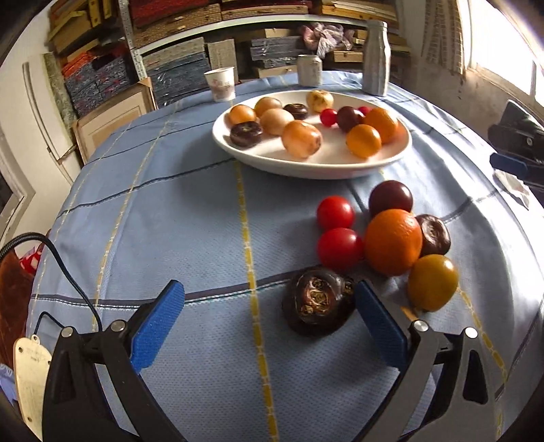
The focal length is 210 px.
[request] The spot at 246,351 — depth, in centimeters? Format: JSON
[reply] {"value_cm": 11.3}
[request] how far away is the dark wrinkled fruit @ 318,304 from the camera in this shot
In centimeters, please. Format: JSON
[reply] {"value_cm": 11.0}
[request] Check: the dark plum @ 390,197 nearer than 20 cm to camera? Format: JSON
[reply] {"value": true}
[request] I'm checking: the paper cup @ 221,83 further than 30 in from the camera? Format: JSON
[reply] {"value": false}
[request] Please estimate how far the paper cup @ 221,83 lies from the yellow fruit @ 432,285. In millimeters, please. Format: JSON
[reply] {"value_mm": 517}
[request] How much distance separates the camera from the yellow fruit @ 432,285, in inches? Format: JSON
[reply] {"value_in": 3.7}
